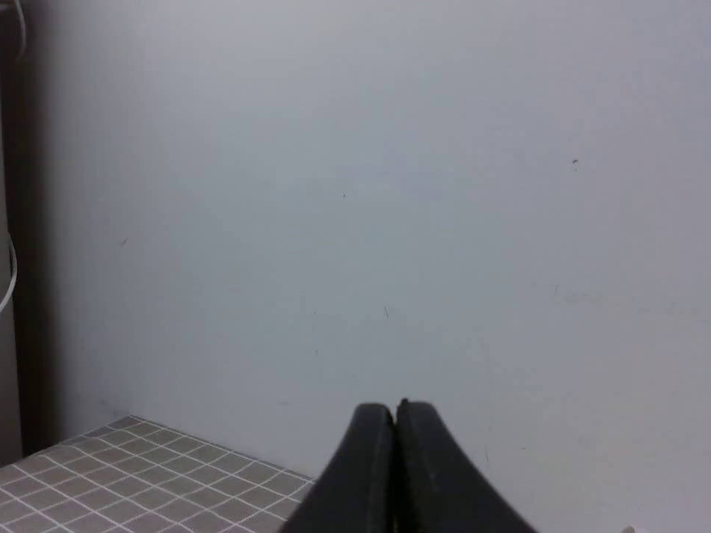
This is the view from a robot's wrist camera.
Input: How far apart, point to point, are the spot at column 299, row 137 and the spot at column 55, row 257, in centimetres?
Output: 42.5 cm.
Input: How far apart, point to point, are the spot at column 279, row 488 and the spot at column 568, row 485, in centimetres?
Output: 26.5 cm.
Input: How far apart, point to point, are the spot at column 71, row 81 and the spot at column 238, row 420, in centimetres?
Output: 44.6 cm.
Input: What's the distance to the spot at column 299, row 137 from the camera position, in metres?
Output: 0.637 m.
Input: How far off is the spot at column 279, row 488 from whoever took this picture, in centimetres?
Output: 64.1 cm.
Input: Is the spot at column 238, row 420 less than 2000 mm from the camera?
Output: Yep.
